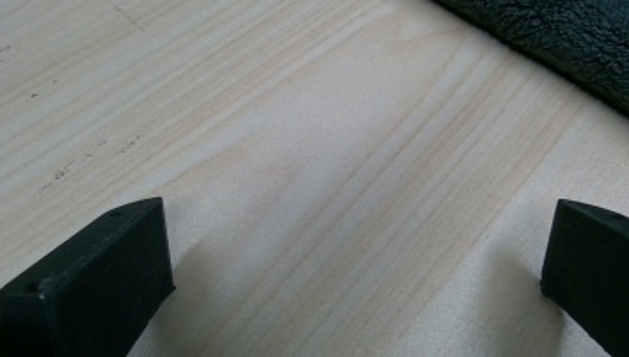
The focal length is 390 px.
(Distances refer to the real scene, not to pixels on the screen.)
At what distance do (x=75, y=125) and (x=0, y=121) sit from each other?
24 mm

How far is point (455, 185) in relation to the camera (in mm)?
109

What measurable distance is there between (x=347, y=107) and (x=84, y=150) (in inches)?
3.19

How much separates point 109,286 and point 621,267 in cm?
8.8

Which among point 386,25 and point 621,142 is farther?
point 386,25

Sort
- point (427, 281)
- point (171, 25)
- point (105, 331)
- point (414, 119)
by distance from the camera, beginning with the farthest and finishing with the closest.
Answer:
point (171, 25) → point (414, 119) → point (427, 281) → point (105, 331)

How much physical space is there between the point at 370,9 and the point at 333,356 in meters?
0.118

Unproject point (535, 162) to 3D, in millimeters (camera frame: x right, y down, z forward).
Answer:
(65, -5, 112)

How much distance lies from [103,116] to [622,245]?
136 mm

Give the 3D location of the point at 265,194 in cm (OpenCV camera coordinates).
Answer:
(-1.4, 0.5, 10.9)

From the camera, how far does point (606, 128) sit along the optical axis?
117 mm

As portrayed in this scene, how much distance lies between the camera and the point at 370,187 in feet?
0.360

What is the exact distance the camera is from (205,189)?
0.362ft

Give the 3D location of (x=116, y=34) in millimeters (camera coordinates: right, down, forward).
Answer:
(-71, -51, 139)

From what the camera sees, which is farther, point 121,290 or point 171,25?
point 171,25

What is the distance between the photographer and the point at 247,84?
0.128 m

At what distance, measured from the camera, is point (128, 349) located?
70mm

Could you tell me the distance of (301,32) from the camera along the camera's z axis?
13.8 centimetres

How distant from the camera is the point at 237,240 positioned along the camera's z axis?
10.3cm

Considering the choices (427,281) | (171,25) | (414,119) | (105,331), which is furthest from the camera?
(171,25)

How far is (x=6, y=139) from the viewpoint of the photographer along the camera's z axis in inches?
4.69

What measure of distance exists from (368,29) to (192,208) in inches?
3.43

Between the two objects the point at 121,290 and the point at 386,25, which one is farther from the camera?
the point at 386,25
